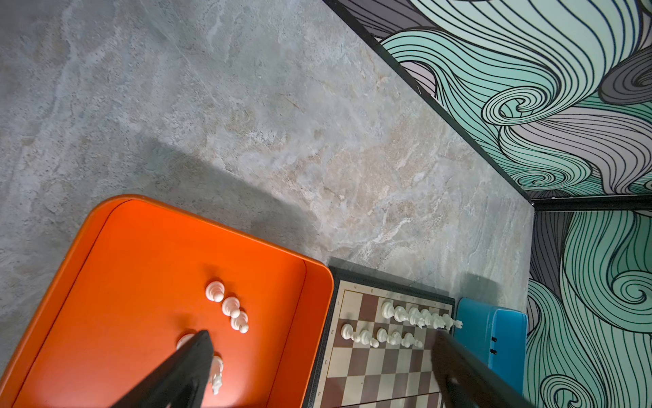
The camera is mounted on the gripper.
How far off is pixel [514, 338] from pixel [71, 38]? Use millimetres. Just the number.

791

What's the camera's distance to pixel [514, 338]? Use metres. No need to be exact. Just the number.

0.50

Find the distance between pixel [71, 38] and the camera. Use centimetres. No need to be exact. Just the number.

17

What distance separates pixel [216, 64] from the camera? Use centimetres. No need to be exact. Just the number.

22

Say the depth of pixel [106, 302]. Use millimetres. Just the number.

173

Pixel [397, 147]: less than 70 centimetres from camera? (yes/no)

yes

